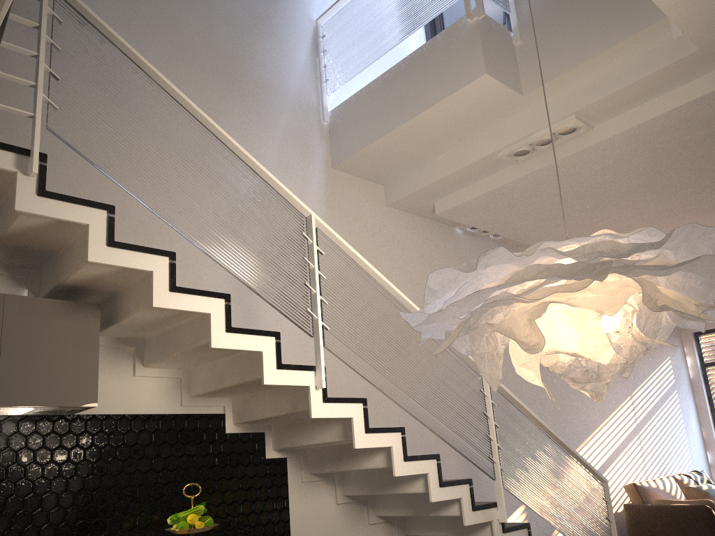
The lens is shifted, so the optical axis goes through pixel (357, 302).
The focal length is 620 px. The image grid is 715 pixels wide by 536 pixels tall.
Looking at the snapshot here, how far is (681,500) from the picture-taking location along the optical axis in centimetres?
639

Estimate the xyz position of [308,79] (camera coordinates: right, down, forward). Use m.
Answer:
(-0.41, -1.89, 5.24)

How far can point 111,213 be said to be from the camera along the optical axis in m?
2.78

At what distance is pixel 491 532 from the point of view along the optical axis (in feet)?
13.6

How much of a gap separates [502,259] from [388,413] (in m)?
3.33

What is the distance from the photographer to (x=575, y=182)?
5053 millimetres

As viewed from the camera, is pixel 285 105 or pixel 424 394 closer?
pixel 424 394

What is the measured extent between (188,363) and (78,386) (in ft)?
2.26

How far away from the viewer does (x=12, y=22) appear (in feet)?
11.9

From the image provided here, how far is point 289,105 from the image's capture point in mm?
5006

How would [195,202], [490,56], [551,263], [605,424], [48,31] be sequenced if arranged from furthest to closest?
[605,424] > [490,56] > [48,31] > [195,202] > [551,263]

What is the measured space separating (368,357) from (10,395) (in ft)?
5.96

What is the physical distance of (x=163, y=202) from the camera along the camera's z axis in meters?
2.92

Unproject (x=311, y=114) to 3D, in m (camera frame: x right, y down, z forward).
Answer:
(-0.38, -1.56, 5.16)

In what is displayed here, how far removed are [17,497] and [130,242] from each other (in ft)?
5.08

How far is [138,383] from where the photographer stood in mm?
3605

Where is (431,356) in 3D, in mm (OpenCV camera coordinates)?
(478, 349, 3972)

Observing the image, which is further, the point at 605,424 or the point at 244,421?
the point at 605,424

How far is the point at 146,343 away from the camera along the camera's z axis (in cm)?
364

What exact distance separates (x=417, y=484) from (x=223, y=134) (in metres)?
2.39

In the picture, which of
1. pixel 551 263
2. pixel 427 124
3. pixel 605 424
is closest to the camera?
pixel 551 263

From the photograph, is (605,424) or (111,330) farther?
(605,424)

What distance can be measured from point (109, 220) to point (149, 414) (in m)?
1.31
